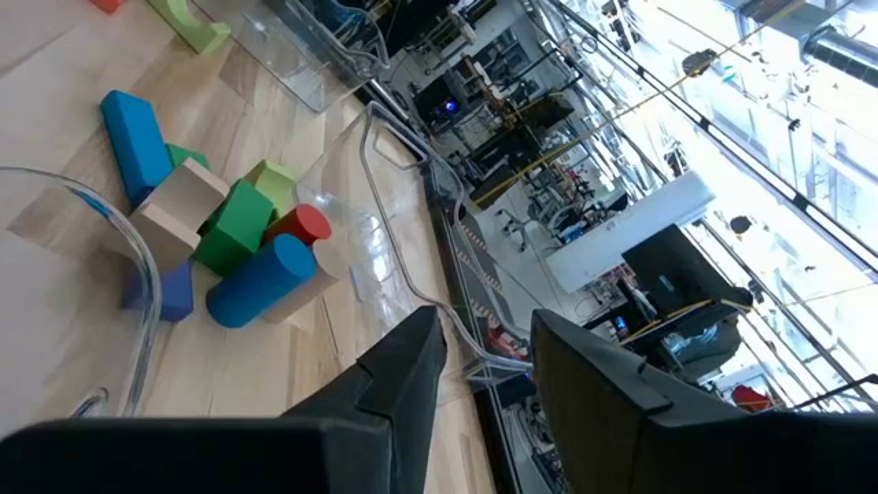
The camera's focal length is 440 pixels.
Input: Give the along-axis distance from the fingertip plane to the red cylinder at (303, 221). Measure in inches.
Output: about 7.0 in
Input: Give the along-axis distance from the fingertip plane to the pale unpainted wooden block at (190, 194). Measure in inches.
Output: about 5.8 in
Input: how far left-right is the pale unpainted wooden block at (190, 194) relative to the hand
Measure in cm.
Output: left 15.6 cm
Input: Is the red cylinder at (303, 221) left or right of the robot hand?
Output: left
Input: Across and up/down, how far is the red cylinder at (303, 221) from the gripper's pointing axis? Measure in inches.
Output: left 4.1 in / down 1.1 in
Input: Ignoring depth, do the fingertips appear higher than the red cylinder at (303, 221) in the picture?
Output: no
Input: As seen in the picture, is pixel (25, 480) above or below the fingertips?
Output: below
